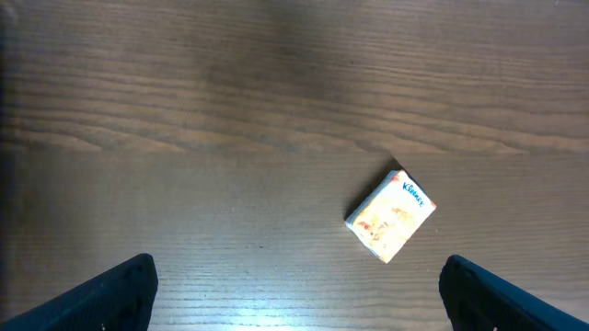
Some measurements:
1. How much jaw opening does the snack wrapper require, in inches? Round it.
3
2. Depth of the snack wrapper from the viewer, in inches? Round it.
11
